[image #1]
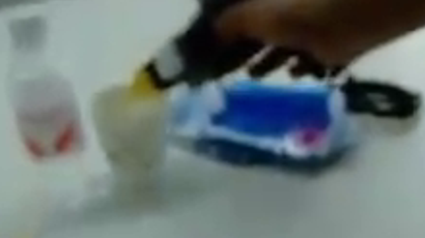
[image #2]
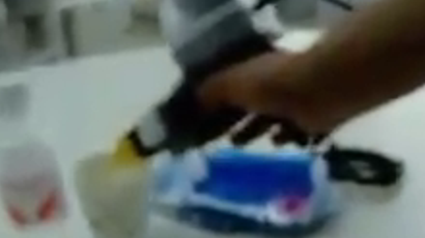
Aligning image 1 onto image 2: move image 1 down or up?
down
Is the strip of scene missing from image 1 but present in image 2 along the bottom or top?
top
